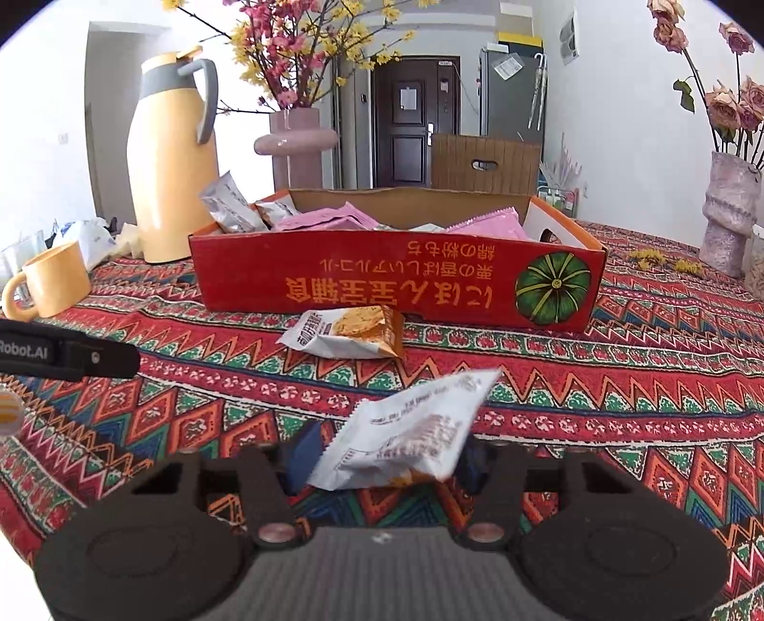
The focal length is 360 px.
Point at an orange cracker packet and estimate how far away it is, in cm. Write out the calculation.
Location: (362, 333)
Edges: (285, 332), (402, 332)
Apparent span = 402 − 285 = 117 px
True span ≈ 7.6 cm
Distance from the camera = focal length × true span ÷ apparent span = 360 × 7.6 ÷ 117 = 23.4 cm
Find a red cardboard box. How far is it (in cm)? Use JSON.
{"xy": [454, 279], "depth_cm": 23.9}
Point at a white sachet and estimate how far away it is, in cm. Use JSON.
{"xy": [399, 441], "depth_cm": 11.6}
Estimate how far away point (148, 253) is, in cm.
41.7
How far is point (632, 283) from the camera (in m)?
0.344
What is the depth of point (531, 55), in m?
2.025
